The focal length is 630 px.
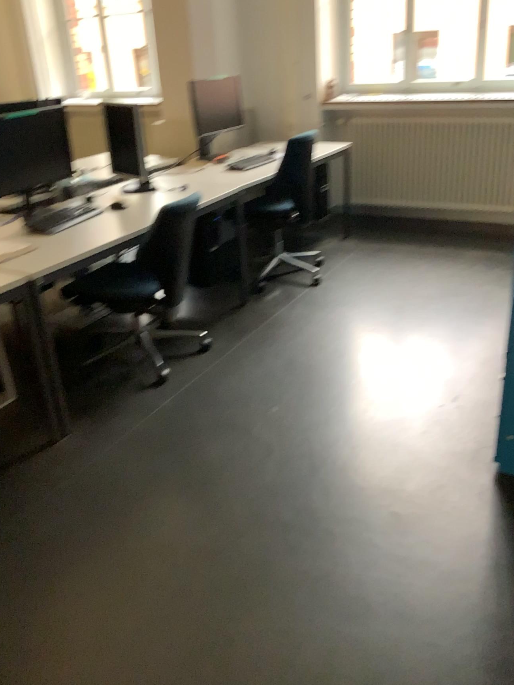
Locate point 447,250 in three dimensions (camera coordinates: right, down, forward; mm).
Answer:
(1349, -648, 4439)

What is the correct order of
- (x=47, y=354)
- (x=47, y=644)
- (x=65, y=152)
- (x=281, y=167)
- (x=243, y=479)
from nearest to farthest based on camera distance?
1. (x=47, y=644)
2. (x=243, y=479)
3. (x=47, y=354)
4. (x=65, y=152)
5. (x=281, y=167)

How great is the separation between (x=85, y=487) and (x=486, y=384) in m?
1.76

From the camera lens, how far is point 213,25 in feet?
15.0

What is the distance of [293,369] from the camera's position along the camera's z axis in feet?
10.1

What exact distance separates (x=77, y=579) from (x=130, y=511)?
0.31 meters

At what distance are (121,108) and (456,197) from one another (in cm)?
273

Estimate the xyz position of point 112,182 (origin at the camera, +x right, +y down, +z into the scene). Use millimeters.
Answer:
(-779, -864, 3407)

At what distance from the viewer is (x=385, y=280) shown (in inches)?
158

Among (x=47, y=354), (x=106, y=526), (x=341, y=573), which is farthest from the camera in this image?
(x=47, y=354)

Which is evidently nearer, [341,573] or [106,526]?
[341,573]

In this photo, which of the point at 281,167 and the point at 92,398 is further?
the point at 281,167

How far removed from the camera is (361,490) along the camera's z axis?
7.34ft

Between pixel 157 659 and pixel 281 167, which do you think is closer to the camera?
pixel 157 659

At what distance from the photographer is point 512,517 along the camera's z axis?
207 centimetres

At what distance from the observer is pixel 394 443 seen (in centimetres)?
247

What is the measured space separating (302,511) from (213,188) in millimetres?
1866

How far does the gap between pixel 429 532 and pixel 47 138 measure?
2.44 meters

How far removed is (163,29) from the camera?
4.53 meters

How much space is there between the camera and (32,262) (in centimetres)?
245

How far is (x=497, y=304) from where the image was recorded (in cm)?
357

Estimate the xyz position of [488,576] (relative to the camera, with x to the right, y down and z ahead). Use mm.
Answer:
(676, 682, 1851)

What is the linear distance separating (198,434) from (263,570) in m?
0.80
